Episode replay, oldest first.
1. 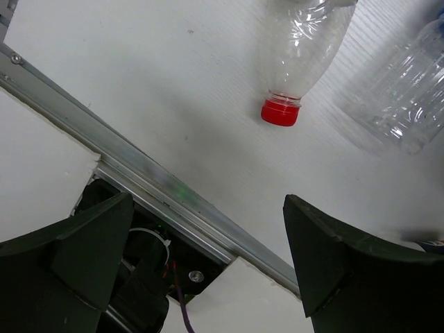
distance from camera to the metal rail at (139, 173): 32.5 centimeters
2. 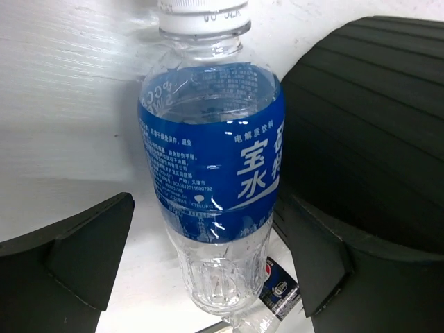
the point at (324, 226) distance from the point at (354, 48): 10.6 centimeters
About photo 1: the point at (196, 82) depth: 27.2 centimeters
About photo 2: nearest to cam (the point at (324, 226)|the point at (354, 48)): the point at (324, 226)
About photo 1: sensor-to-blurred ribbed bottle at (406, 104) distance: 25.1 centimeters
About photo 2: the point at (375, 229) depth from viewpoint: 11.5 centimeters
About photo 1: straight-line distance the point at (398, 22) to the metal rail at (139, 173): 29.5 centimeters
